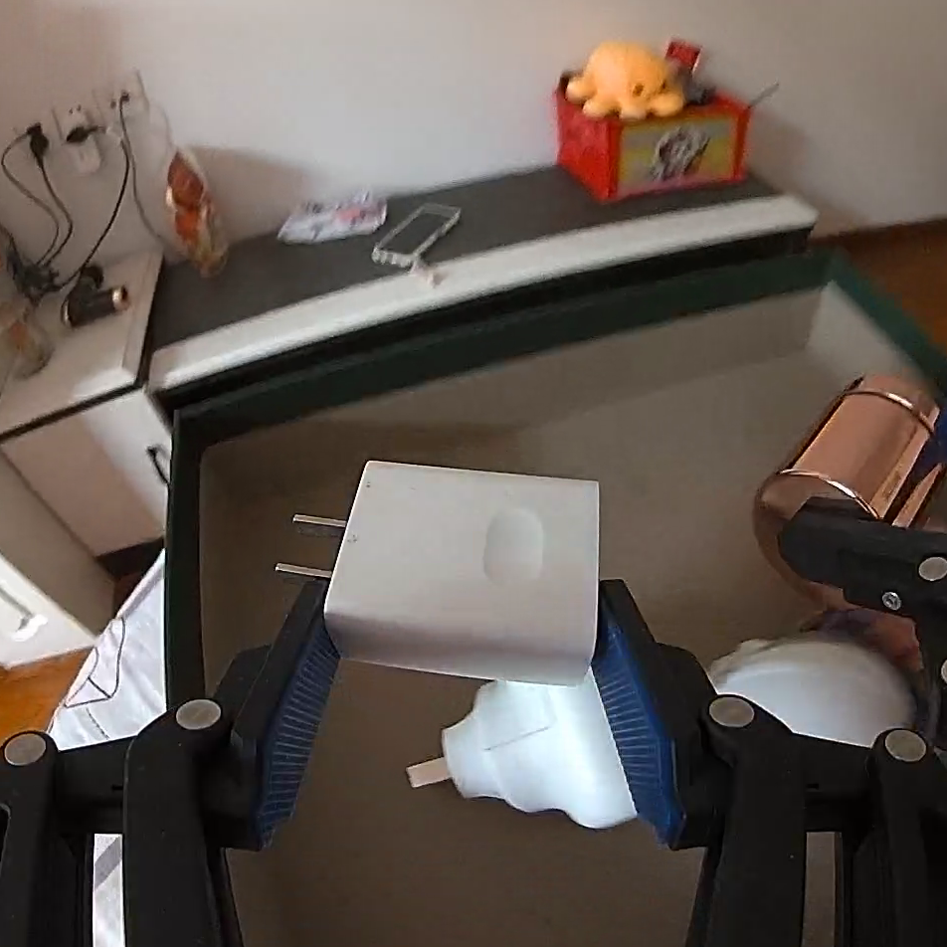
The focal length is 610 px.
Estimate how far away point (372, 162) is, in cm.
104.7
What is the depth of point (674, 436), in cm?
23.2
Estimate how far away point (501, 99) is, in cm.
102.3
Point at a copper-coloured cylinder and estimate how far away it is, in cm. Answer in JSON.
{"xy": [861, 454], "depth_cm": 13.3}
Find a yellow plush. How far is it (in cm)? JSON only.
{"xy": [624, 82], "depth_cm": 86.7}
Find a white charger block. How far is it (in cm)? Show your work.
Location: (459, 571)
Edges: (336, 561), (596, 585)
Apparent size = √((596 − 336)² + (585 − 561)²) = 261 px
True size ≈ 4.9 cm
Depth = focal length × true size / apparent size = 610 × 4.9 / 261 = 11.5 cm
